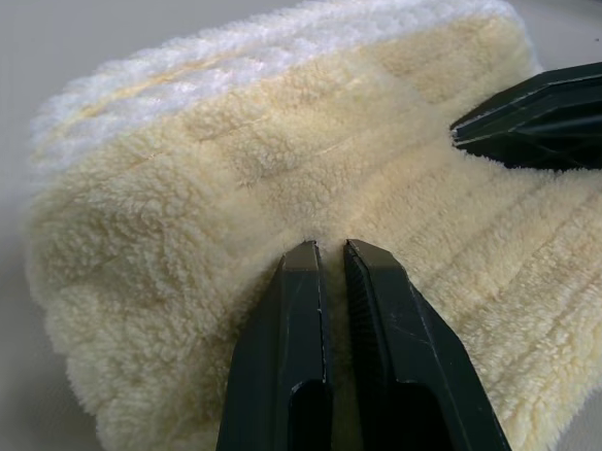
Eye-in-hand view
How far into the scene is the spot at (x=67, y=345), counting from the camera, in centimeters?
Roughly 7.4 centimeters from the viewpoint.

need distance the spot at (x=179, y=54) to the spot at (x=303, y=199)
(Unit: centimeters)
~4.6 centimeters

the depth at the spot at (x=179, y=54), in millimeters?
Close to 96 millimeters.

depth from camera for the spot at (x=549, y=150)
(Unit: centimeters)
Around 11.9 centimeters.

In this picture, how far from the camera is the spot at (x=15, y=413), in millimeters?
Roughly 75 millimeters from the viewpoint.

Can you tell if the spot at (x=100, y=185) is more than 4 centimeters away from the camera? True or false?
true

